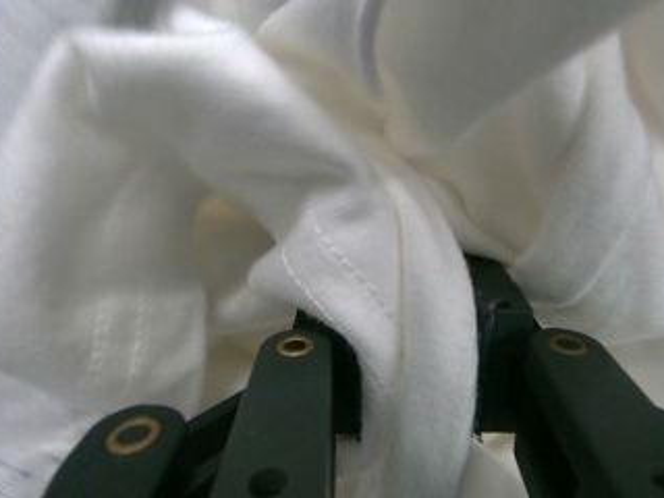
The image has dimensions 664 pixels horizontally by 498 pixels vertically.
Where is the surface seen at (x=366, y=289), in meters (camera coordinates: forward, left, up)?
(0.076, -0.006, -0.007)

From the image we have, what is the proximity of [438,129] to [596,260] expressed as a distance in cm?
3.8

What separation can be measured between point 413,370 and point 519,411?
2.0 centimetres

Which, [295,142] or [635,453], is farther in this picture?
[295,142]

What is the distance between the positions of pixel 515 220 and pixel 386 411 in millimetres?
44

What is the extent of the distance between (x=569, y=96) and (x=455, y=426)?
0.058 metres

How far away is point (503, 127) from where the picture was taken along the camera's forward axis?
3.14 inches

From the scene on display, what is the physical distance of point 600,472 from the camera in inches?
1.88

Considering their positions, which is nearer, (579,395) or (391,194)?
(579,395)

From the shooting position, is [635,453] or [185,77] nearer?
[635,453]

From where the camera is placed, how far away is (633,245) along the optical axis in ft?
0.263

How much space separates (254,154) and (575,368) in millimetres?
62

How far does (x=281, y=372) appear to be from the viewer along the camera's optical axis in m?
0.067

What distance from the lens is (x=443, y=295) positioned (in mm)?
74

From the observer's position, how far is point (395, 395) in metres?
0.074

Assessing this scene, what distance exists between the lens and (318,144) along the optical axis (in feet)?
0.256

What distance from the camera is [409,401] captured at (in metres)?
0.072

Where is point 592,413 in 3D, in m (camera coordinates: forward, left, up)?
(0.056, -0.033, -0.021)

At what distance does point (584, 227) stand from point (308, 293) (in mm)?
51

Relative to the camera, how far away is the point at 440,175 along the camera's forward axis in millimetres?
87

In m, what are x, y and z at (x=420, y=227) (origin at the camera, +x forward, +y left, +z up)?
(0.079, -0.016, 0.004)
